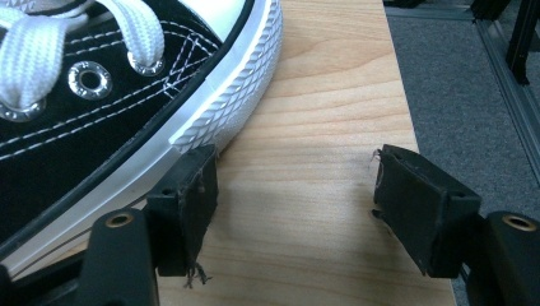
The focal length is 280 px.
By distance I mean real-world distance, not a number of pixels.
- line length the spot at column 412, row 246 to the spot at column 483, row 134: 98.5 cm.
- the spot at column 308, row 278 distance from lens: 9.8 cm.
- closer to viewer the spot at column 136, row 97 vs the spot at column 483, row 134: The spot at column 136, row 97.
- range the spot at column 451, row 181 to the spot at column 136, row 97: 10.4 cm.
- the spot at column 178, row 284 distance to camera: 9.9 cm.
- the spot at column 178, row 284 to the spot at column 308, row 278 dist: 4.7 cm.
